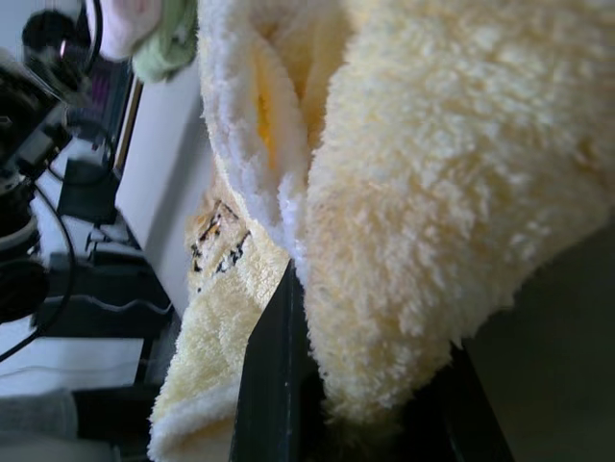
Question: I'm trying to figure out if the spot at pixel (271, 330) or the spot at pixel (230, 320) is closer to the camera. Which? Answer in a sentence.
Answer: Between the spot at pixel (271, 330) and the spot at pixel (230, 320), the one closer to the camera is the spot at pixel (271, 330).

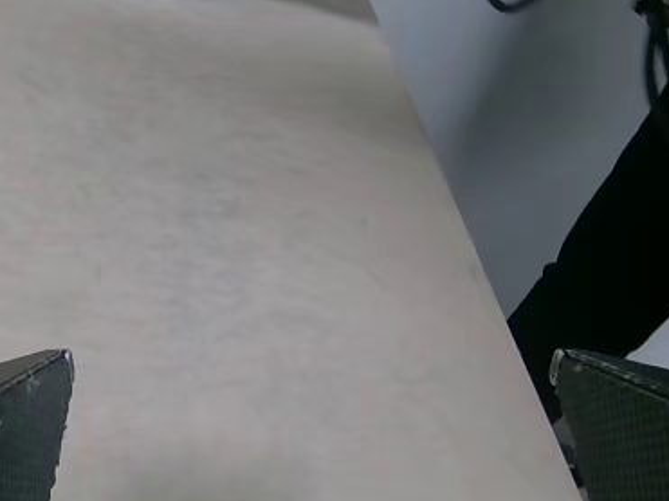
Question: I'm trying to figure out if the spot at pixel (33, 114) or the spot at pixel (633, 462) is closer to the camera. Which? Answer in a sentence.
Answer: Between the spot at pixel (33, 114) and the spot at pixel (633, 462), the one closer to the camera is the spot at pixel (633, 462).

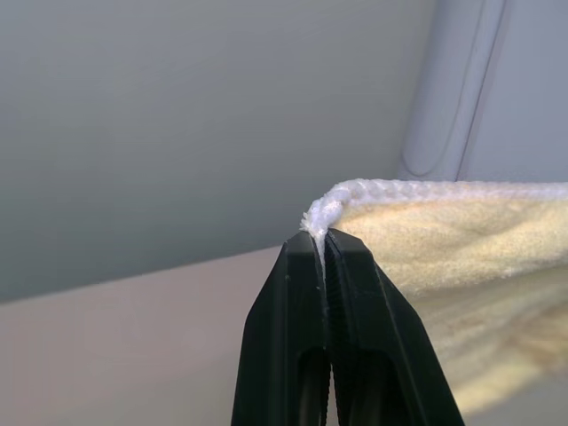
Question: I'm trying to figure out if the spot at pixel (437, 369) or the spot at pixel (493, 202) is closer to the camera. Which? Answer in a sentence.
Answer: Between the spot at pixel (437, 369) and the spot at pixel (493, 202), the one closer to the camera is the spot at pixel (437, 369).

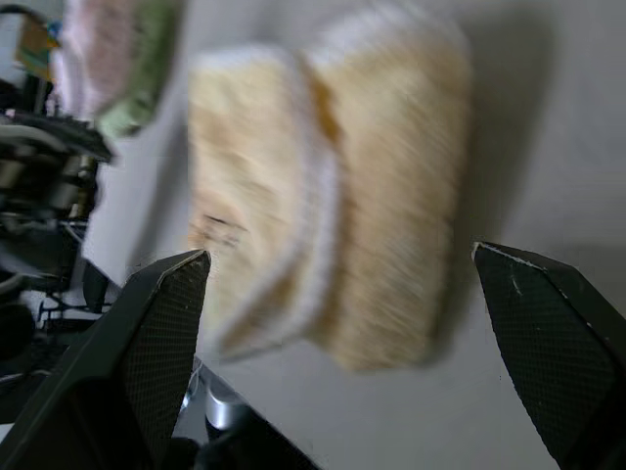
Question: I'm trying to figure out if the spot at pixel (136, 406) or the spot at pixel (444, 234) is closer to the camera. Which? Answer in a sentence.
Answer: Between the spot at pixel (136, 406) and the spot at pixel (444, 234), the one closer to the camera is the spot at pixel (136, 406).

